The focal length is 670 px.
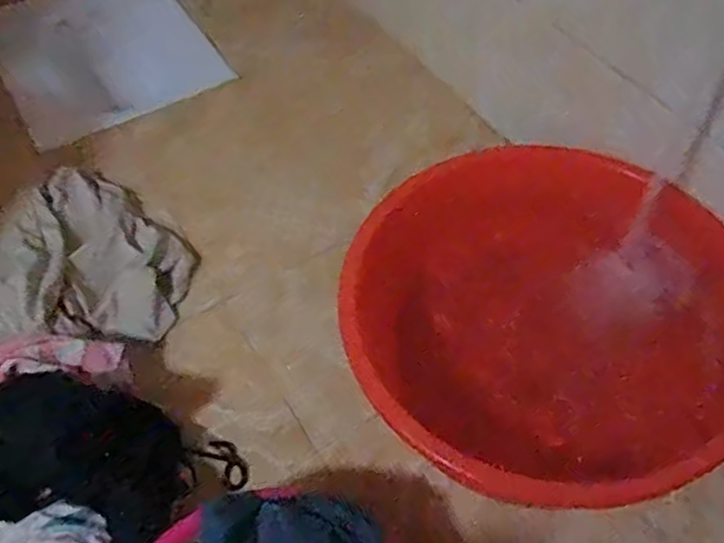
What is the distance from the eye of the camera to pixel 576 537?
0.803 m

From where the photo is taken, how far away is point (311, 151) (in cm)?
129.6

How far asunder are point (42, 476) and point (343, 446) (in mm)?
367

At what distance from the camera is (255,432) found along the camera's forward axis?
3.029ft

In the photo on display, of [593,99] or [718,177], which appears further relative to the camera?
[593,99]

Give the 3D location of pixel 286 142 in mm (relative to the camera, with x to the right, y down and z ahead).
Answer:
(-145, -249, 1299)

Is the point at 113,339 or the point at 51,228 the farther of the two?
the point at 51,228

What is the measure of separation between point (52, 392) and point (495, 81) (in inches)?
34.87

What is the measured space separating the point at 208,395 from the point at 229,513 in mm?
243

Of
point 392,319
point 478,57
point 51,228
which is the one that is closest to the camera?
point 392,319

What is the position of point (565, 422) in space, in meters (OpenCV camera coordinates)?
(0.261, 0.194, 0.840)

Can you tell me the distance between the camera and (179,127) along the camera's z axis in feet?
4.238

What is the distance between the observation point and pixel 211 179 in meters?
1.255

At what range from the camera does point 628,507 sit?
2.657 feet

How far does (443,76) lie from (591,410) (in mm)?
780

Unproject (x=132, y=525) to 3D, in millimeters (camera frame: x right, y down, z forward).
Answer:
(-279, 309, 829)

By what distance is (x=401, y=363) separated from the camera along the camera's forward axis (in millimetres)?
839

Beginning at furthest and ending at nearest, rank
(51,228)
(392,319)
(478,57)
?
(478,57), (51,228), (392,319)

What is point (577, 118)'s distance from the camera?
1.050 meters

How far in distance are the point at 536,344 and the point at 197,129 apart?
2.567ft

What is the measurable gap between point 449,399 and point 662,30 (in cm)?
55.0

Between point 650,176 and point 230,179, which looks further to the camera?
point 230,179

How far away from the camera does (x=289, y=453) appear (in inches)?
35.57
